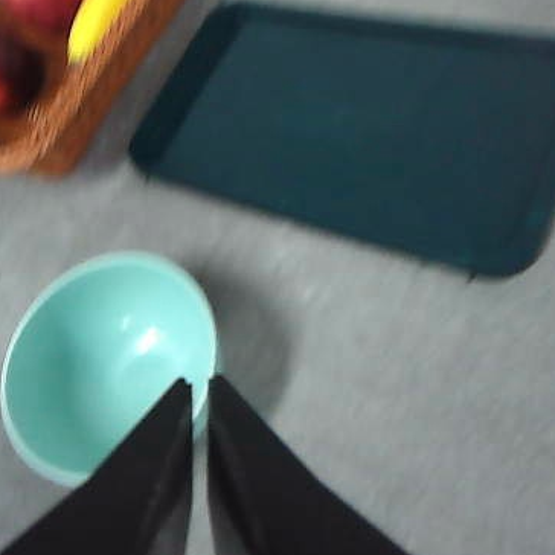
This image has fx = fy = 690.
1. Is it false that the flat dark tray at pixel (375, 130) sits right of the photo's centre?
no
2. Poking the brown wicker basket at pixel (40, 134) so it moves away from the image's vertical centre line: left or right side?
right
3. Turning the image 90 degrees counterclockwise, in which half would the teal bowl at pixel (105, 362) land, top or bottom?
bottom
